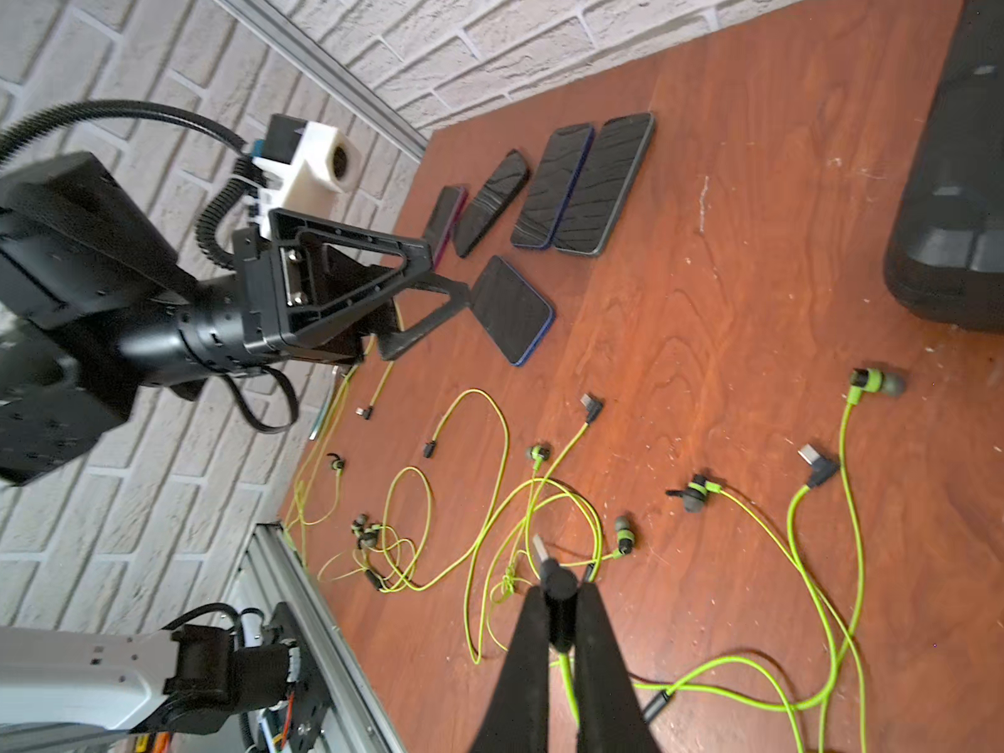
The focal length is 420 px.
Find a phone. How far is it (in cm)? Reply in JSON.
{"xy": [620, 145], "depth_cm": 43.7}
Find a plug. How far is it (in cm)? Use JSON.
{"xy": [826, 466], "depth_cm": 23.9}
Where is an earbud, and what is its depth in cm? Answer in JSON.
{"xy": [868, 380], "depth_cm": 23.5}
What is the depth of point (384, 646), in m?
0.449
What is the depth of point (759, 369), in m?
0.286
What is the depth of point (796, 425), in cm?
26.1
